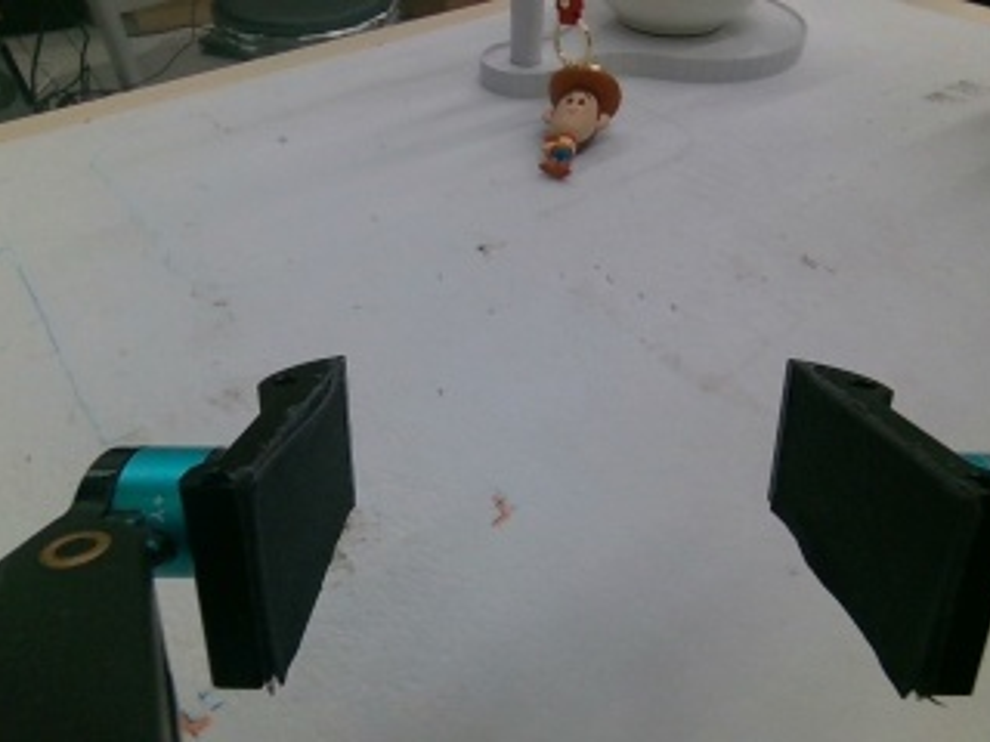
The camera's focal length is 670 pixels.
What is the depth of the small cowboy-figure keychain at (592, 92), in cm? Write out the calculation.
Real size ≈ 3.9 cm
Edges: (548, 87), (619, 95)
Apparent size = √((619 − 548)² + (95 − 87)²) = 71 px
Distance from the camera = focal length × real size ÷ apparent size = 670 × 3.9 ÷ 71 = 36.8 cm
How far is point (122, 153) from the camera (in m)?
0.364
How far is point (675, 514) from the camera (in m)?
0.206
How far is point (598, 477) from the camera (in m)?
0.215
